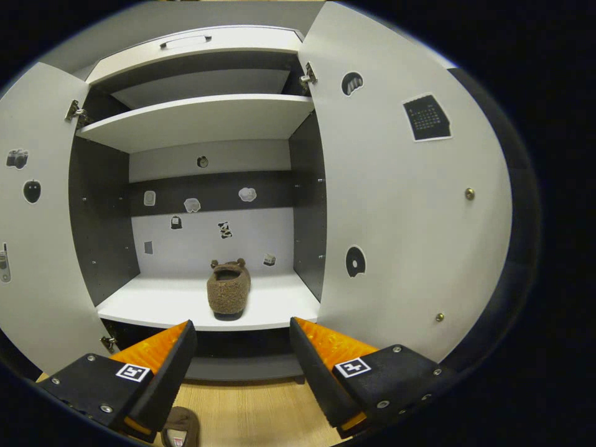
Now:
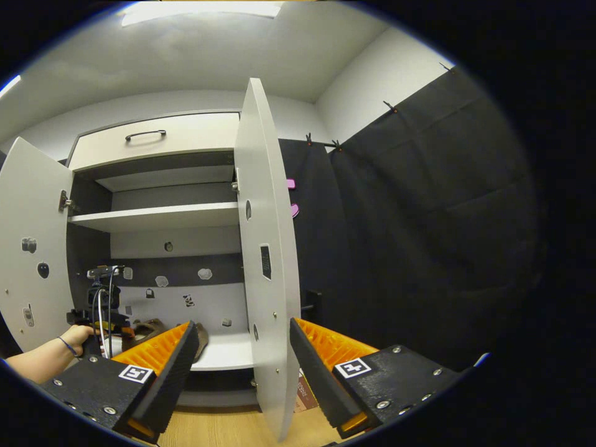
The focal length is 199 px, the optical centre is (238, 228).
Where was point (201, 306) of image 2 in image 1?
[241, 237]
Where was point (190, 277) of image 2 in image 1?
[228, 199]
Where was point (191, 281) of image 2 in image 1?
[230, 204]
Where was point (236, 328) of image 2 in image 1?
[280, 268]
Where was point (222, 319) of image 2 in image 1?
[264, 255]
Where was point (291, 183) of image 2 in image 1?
hidden
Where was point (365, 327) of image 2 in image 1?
hidden
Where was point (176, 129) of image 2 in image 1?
[224, 33]
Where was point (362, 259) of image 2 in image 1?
hidden
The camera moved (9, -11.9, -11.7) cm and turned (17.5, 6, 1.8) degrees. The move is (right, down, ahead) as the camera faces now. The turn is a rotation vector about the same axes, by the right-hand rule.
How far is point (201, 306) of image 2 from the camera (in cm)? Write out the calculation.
Match in image 1: (241, 237)
Lens distortion: too large to triangulate
Depth ≈ 68.4 cm
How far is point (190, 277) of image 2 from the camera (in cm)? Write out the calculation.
Match in image 1: (228, 199)
Lens distortion: too large to triangulate
Depth ≈ 70.4 cm
